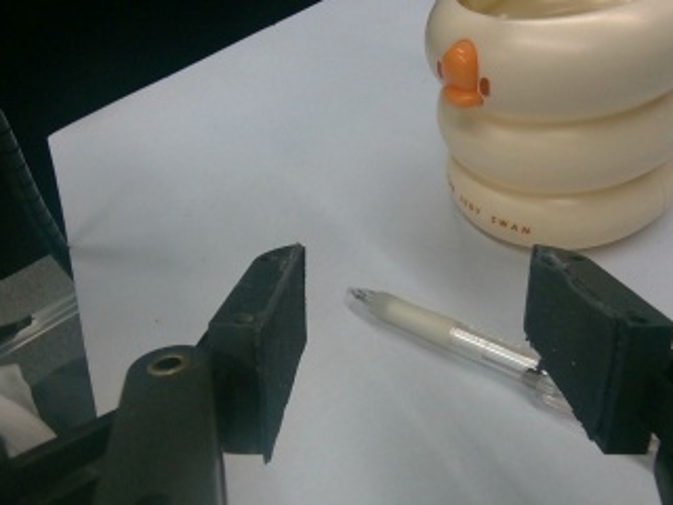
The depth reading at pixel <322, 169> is 28.9 cm.
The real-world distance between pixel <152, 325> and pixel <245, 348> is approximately 18.7 cm.
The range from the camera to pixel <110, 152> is 39.2 cm.
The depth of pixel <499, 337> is 17.4 cm.
